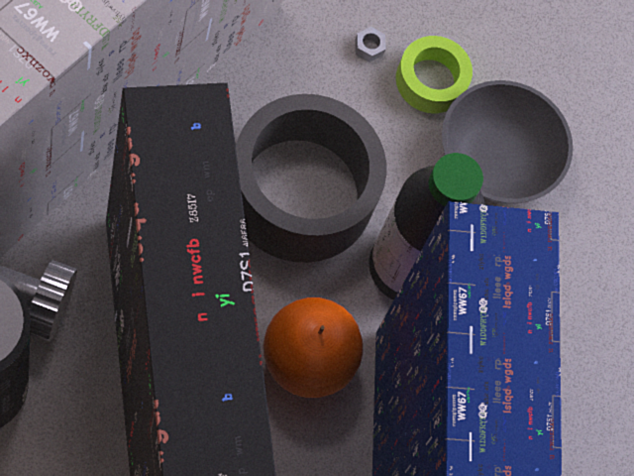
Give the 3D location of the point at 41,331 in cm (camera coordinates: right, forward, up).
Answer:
(-16.8, 116.0, -5.7)

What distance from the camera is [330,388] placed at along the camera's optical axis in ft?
3.833

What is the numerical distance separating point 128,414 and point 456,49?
1.128 feet

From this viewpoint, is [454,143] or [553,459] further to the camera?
[454,143]

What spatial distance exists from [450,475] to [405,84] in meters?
0.382

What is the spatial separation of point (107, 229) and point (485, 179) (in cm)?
25.6

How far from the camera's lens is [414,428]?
3.481 ft

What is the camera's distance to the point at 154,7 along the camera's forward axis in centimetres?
108.6

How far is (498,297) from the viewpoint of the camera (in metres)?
1.007

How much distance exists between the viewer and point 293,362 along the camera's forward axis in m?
1.157

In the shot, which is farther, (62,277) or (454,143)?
(454,143)

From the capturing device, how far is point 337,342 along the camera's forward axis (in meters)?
1.159

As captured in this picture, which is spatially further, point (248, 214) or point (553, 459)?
point (248, 214)

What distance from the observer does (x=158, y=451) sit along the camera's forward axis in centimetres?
97.6

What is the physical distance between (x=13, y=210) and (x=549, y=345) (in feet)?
1.151

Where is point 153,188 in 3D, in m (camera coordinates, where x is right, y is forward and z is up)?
(-0.088, 1.027, 0.026)

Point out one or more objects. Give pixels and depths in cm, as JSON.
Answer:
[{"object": "bowl", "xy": [510, 139], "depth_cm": 128.7}, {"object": "nut", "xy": [373, 37], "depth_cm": 129.9}]

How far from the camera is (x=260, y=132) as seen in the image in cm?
121.2
